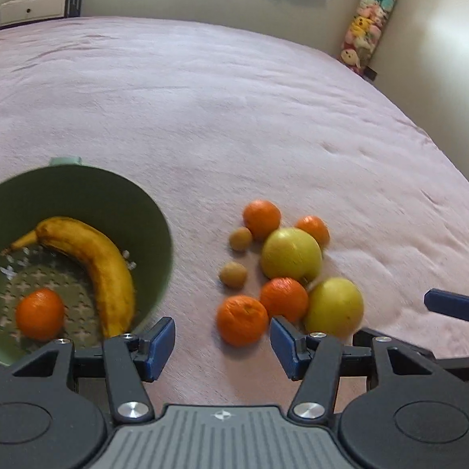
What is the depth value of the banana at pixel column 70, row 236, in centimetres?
Roughly 25.6 cm from the viewpoint.
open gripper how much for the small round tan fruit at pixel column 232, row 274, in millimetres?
Close to 27 mm.
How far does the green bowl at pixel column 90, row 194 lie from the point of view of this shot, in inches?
Depth: 10.5 in.
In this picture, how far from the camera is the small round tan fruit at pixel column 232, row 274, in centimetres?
29.3 cm from the camera.
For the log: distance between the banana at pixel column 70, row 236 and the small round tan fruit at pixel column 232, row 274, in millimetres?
Close to 162 mm.
